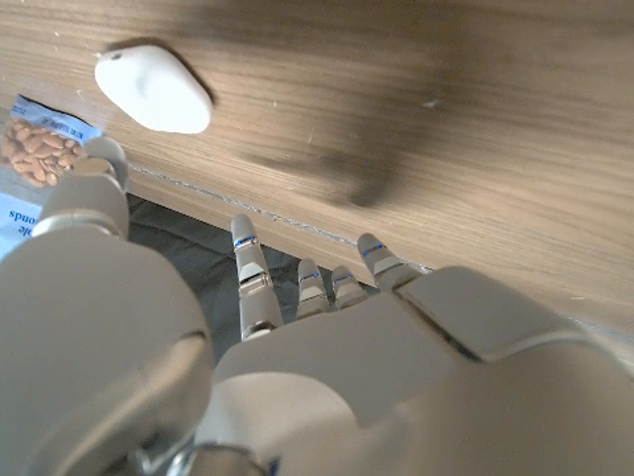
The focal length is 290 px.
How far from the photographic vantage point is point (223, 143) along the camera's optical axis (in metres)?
0.203

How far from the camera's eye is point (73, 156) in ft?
0.866

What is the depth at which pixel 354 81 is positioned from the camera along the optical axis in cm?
11.3

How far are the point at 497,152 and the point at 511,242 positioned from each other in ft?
0.295

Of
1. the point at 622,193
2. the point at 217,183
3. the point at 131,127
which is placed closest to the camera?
the point at 622,193

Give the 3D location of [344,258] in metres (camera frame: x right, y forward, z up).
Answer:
(0.036, 0.429, -0.027)

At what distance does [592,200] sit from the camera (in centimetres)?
13.4

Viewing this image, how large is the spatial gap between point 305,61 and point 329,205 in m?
0.140

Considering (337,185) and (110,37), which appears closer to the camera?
(110,37)

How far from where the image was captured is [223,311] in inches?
23.70

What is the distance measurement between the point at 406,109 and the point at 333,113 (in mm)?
31

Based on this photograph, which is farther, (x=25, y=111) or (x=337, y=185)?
(x=25, y=111)

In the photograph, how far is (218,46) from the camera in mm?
117

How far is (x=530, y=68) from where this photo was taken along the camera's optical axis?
90 mm

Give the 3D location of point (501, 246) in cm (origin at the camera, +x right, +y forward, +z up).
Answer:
(11.4, 20.5, -0.5)

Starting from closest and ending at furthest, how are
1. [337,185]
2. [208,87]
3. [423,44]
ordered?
[423,44], [208,87], [337,185]

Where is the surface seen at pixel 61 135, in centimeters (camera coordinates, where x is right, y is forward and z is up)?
(-25.1, 25.7, 9.3)

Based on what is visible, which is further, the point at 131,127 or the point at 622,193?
the point at 131,127

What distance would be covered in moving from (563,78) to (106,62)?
0.581 ft

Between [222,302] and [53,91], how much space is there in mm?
453

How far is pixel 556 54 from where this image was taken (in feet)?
0.278

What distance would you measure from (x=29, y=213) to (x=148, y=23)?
26.6 cm

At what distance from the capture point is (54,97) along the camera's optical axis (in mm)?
234
